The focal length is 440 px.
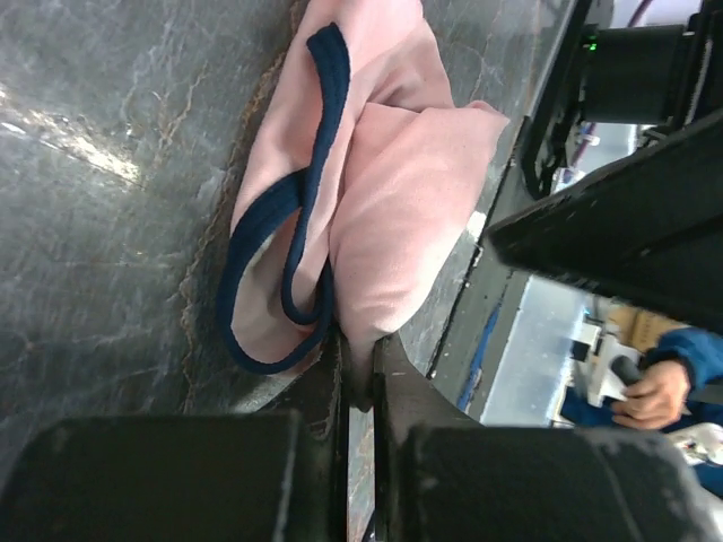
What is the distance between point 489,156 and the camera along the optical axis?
13.9 cm

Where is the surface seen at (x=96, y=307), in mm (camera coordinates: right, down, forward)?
(-53, 7, 85)

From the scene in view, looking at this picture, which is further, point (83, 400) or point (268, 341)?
point (268, 341)

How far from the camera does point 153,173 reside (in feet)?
0.291

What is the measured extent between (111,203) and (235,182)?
0.097 feet

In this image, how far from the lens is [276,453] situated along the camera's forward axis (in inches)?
1.27

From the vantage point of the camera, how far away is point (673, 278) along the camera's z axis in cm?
10.8

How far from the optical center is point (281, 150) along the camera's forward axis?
10.8 centimetres

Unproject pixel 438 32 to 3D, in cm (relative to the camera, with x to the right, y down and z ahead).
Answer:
(2.7, -9.1, 16.6)

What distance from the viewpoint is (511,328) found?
1.127ft

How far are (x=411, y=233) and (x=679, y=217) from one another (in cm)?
6.5

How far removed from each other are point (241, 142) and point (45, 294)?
0.052 metres

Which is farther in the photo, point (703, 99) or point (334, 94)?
point (703, 99)

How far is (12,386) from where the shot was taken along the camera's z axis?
76mm

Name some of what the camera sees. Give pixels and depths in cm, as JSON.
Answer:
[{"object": "dark worktop", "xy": [102, 247], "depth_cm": 8.4}]

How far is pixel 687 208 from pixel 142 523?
120mm

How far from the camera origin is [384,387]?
8.8 centimetres

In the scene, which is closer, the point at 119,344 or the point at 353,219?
the point at 119,344
